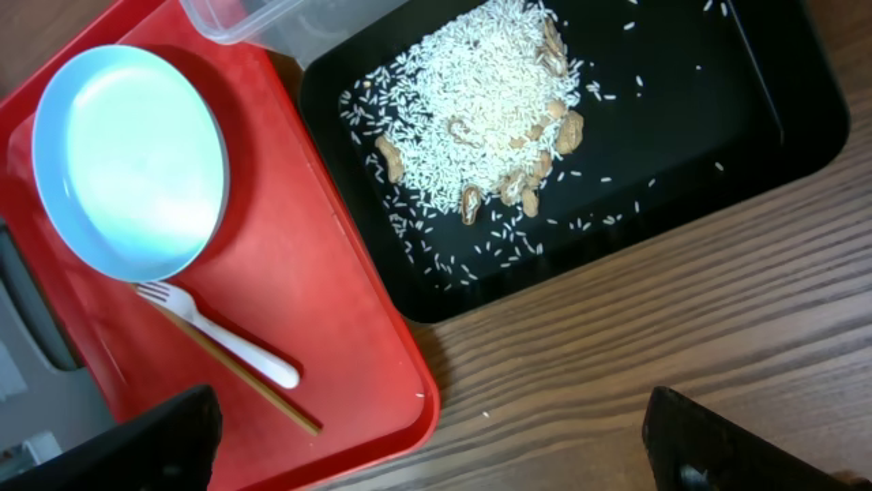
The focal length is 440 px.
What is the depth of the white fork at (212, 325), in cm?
38.7
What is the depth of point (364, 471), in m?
0.367
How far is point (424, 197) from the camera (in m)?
0.316
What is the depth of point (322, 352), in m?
0.356
